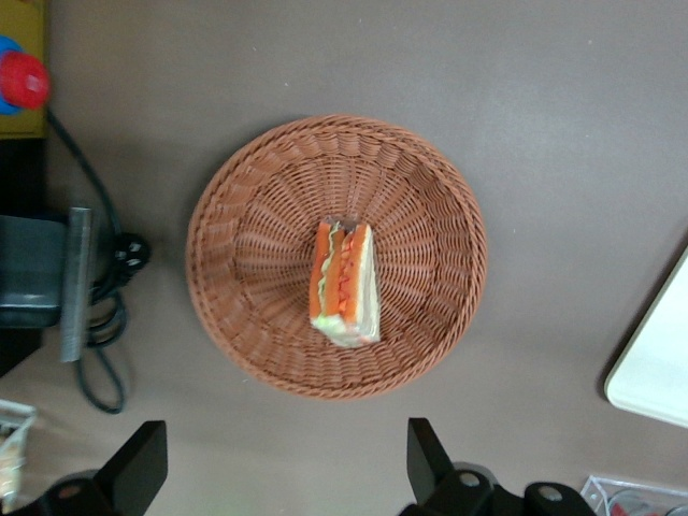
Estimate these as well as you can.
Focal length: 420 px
Need depth of pixel 527,472 from the camera. Give it in centimetres. Answer in a sentence.
The range from the camera to pixel 527,472 is 56.4 cm.
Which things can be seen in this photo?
A sandwich in a round wicker basket, a red button on a yellow box, a black cable, a white object at the right edge, clear containers at the bottom corners and black gripper fingers.
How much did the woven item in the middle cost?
The photo can't show that.
Could you estimate how far the basket located at 335,257 is from the camera (centimetres)? Answer in a sentence.
In camera coordinates, the basket located at 335,257 has a depth of 38.0 cm.
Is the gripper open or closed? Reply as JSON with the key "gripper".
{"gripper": "open"}
The basket located at 335,257 from pixel 129,95, distance (centimetres)? Answer in a sentence.
distance from the basket located at 335,257 to pixel 129,95 is roughly 25.1 cm
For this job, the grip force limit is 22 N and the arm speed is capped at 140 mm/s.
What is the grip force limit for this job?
22 N
